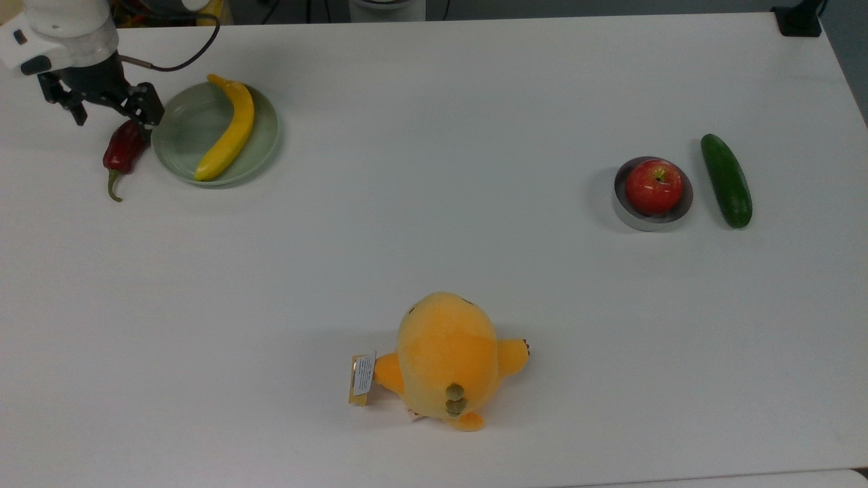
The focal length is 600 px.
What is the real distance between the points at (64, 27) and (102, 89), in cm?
11.0
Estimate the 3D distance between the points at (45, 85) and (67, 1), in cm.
20.7
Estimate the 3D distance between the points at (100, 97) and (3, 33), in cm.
13.0
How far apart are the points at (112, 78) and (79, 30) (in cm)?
9.6
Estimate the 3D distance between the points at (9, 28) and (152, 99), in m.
0.17
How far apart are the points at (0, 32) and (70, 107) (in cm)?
15.9
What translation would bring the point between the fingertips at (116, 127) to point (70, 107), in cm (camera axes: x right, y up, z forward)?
-3.7, 1.8, -4.8
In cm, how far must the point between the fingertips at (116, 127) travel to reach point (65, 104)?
7.1
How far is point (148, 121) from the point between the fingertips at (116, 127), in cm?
7.1
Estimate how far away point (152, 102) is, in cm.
81.1
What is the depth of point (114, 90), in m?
0.79
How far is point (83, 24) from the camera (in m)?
0.67
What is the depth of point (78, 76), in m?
0.73
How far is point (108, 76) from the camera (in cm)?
75.3
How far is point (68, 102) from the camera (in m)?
0.82
